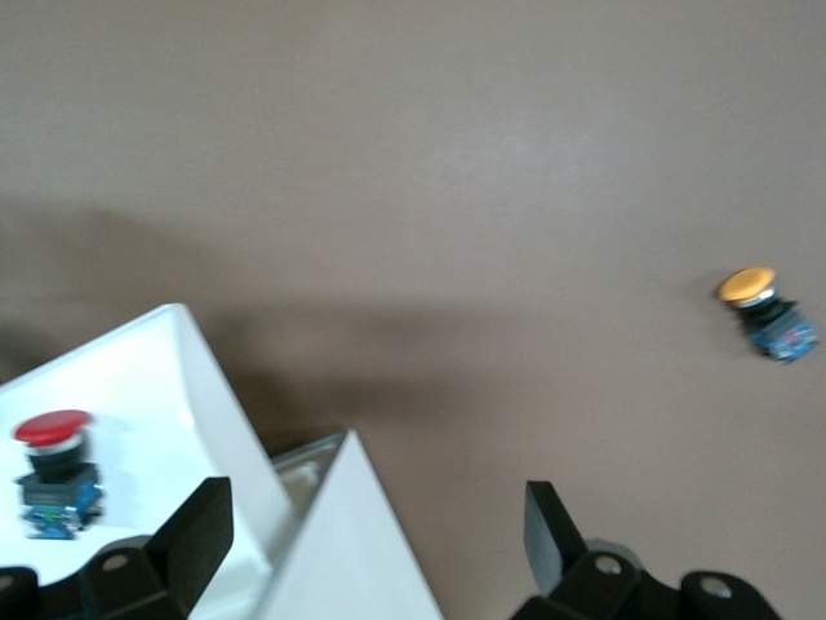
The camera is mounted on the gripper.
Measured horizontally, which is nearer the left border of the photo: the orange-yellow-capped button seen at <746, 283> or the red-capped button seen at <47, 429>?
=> the red-capped button
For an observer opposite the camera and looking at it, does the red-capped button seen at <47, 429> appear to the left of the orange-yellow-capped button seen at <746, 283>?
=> no
